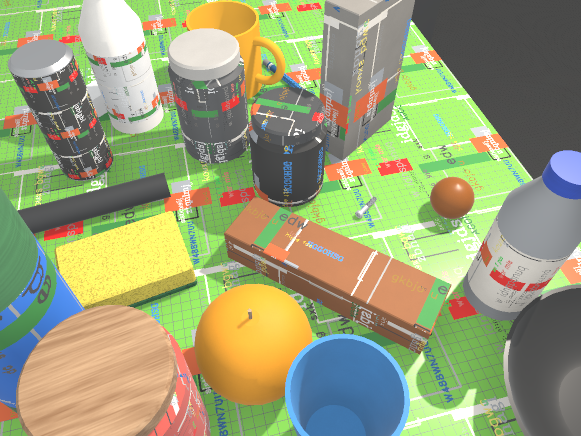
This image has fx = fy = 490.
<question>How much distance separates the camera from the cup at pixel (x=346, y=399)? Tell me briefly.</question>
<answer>I'd say 0.354 m.</answer>
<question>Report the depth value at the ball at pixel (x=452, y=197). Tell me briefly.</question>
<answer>0.447 m.</answer>
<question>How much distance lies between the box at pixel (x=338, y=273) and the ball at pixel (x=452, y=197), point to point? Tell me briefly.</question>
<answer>Roughly 0.136 m.</answer>
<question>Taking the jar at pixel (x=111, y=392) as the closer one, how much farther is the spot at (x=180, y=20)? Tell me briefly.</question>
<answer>It's 0.453 m farther away.</answer>
